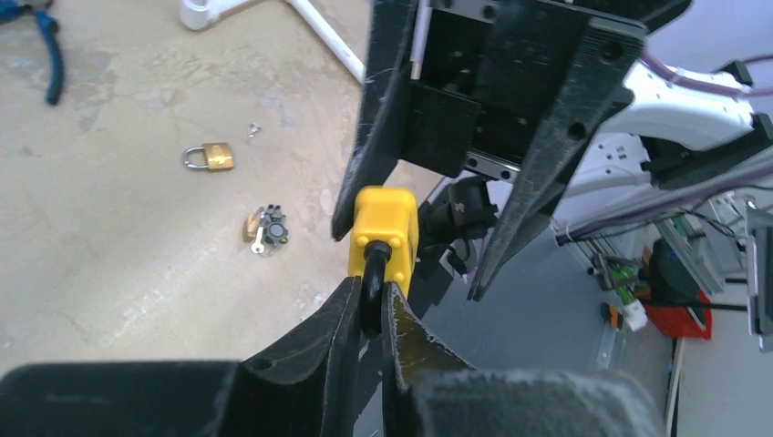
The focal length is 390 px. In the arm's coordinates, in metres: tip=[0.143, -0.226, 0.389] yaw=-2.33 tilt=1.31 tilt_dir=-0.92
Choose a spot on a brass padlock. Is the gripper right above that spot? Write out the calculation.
Brass padlock: pixel (218, 157)
Going straight down, the gripper lands at: (207, 358)
Error right in the image ≈ -0.035 m, after correcting for the viewing angle (in raw pixels, the point is right of the landing spot)
Error up in the image ≈ 0.247 m
Image right, in the arm's axes = (cos(yaw), sin(yaw)) = (cos(-2.33), sin(-2.33)) = (-0.688, -0.725)
Image up, in the arm's axes = (-sin(yaw), cos(yaw)) = (0.725, -0.688)
Move = error right × image right + error up × image up = -0.035 × (-0.688, -0.725) + 0.247 × (0.725, -0.688) = (0.203, -0.145) m
New position = tip + move = (0.143, -0.226) + (0.203, -0.145) = (0.346, -0.371) m
Distance to move = √(0.203² + (-0.145)²) = 0.249 m
Lined up (within 0.02 m)? 0.249 ≥ 0.02, so no
